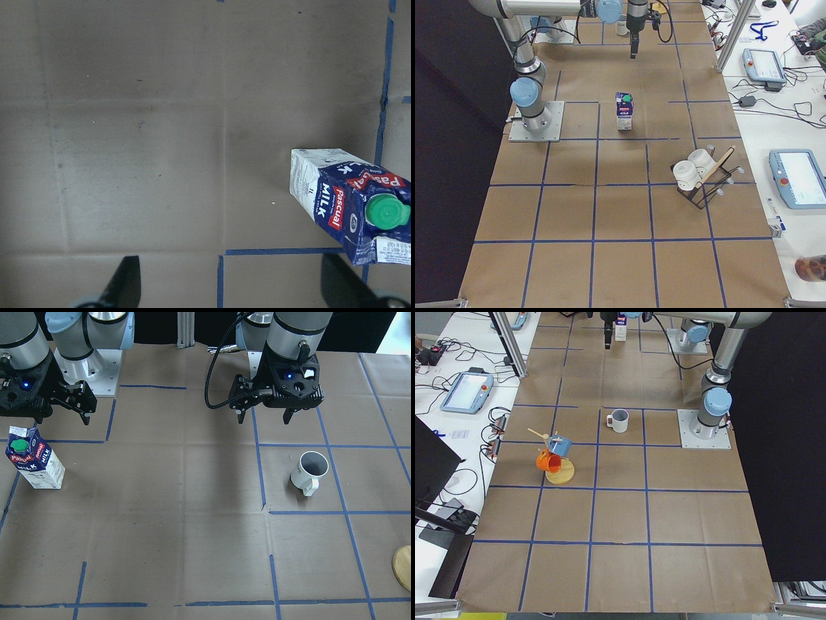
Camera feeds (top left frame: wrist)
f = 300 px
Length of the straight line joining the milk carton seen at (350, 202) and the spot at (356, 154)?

About 19.0 cm, straight-line.

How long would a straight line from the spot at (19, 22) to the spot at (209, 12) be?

They're about 25.9 cm apart.

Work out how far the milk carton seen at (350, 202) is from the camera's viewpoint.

28.3 cm or so.

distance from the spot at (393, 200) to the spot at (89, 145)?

Straight line: 38.5 cm.

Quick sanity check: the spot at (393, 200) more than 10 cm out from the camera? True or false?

true

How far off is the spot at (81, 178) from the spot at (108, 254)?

The distance is about 12.9 cm.

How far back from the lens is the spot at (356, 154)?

I'd say 44.6 cm.

